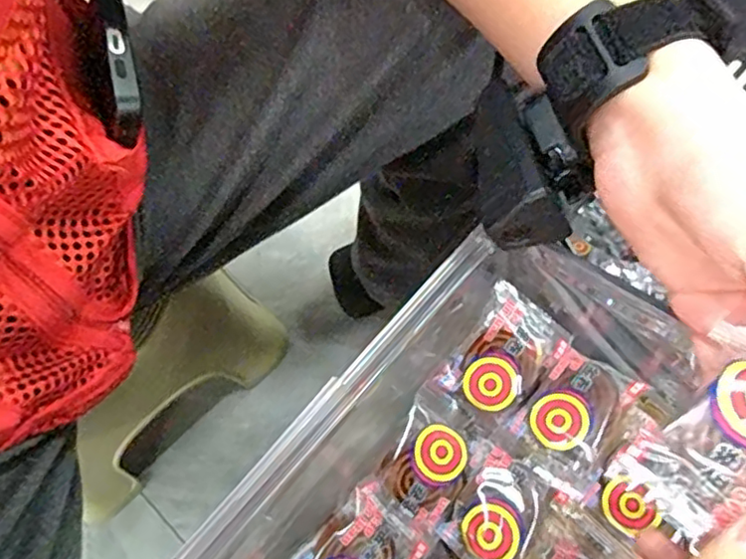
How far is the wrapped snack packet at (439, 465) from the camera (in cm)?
29.6
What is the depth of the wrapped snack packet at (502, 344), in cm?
30.5
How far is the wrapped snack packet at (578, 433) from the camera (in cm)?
29.3
